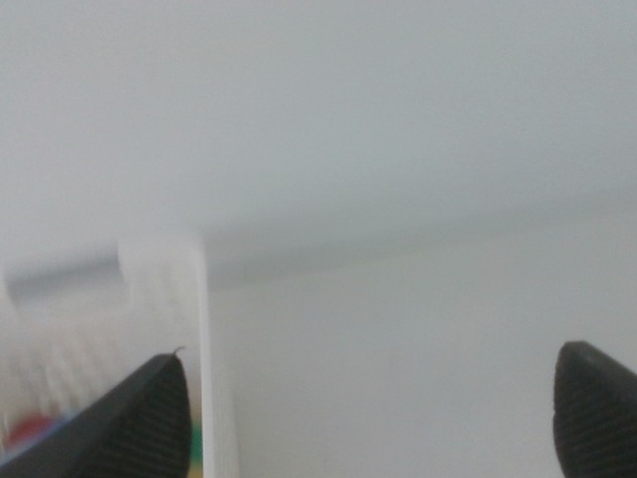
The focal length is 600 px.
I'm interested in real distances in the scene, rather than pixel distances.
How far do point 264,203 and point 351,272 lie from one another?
10.3 centimetres

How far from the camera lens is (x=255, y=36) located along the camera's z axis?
423 millimetres

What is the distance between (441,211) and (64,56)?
0.340m

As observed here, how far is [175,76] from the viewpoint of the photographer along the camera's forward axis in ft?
1.438

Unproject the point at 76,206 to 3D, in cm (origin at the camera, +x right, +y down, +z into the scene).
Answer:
(-20.1, -2.7, 51.5)

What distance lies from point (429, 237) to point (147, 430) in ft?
1.658

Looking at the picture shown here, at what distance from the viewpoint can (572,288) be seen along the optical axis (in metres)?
0.529

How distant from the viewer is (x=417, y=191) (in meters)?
0.550

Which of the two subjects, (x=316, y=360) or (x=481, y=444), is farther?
(x=316, y=360)

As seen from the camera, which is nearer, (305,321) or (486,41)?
(486,41)

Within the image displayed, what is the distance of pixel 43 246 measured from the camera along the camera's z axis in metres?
0.541

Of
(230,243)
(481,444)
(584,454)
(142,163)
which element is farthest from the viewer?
(230,243)

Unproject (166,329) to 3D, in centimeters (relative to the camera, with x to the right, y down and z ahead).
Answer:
(-10.6, 6.4, 42.8)

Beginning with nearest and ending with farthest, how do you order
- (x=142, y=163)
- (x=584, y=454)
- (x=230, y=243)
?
(x=584, y=454)
(x=142, y=163)
(x=230, y=243)

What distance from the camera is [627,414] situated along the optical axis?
0.089m

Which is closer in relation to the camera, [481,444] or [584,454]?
[584,454]

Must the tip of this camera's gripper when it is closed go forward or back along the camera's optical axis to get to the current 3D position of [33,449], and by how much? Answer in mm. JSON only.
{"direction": "back", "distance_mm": 33}

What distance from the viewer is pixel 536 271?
54.6 centimetres

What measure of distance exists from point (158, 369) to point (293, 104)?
38.1cm

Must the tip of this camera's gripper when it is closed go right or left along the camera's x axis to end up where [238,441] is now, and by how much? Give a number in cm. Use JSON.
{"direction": "left", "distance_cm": 7.1}

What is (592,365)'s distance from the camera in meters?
0.102

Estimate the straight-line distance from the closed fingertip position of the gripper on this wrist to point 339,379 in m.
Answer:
0.376

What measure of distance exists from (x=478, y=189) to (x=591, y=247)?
0.122 metres

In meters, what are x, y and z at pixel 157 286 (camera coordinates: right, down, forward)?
(-0.105, 0.031, 0.402)

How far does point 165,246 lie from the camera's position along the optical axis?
1.287 ft

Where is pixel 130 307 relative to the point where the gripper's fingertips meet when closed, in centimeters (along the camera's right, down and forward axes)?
(-13.6, 1.4, 29.1)

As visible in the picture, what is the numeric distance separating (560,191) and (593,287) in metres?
0.098
